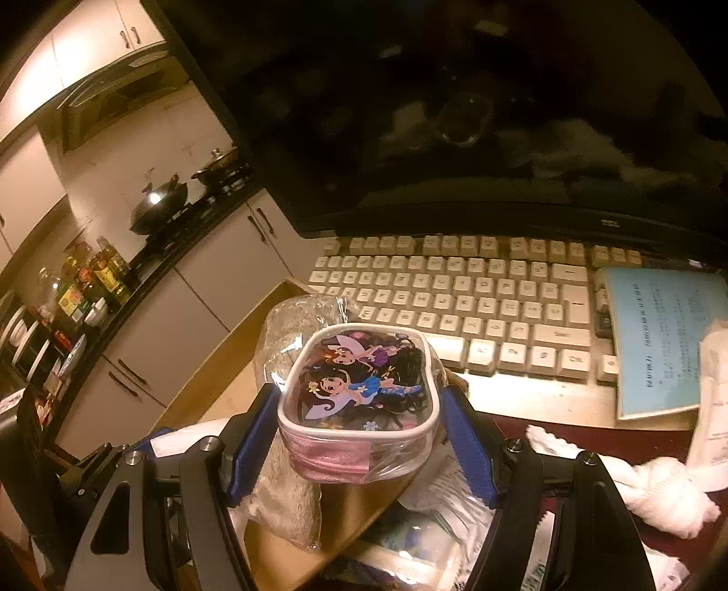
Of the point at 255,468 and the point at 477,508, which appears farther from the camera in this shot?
the point at 477,508

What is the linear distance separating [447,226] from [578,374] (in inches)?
7.00

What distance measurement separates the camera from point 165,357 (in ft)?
2.553

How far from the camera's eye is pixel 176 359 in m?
0.816

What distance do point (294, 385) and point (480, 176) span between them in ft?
0.679

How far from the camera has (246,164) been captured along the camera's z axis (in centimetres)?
119.0

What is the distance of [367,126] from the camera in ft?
0.646

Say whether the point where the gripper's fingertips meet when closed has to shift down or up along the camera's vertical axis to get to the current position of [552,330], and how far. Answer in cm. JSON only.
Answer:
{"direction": "up", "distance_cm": 2.4}

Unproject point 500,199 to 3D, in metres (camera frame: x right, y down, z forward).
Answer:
(0.120, -0.097, 0.203)

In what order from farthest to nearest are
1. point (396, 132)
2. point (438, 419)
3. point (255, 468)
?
point (396, 132) → point (438, 419) → point (255, 468)

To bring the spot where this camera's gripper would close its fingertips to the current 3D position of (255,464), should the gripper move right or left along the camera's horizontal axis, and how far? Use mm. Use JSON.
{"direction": "left", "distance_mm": 36}

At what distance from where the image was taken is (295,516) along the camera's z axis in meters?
0.124

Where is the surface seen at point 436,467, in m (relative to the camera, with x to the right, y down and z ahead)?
(0.048, 0.095, 0.151)

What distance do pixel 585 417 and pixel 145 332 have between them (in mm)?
1027

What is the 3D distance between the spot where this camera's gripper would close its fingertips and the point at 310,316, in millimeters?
79

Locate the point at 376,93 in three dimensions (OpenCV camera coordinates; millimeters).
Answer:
(13, -171, 168)

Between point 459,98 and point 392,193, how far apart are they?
0.382 ft

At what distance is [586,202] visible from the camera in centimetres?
15.9

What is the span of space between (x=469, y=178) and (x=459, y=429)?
197mm

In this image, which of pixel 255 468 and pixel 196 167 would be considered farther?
pixel 196 167

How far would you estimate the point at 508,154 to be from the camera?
6.56 inches

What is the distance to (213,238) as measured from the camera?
2.922 feet

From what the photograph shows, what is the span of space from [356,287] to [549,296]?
0.179m

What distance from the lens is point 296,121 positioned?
214 millimetres

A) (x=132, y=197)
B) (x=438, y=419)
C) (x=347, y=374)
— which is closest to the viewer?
(x=438, y=419)

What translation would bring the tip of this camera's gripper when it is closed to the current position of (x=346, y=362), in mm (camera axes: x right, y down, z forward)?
(-7, -13, 6)

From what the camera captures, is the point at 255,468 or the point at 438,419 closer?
the point at 255,468
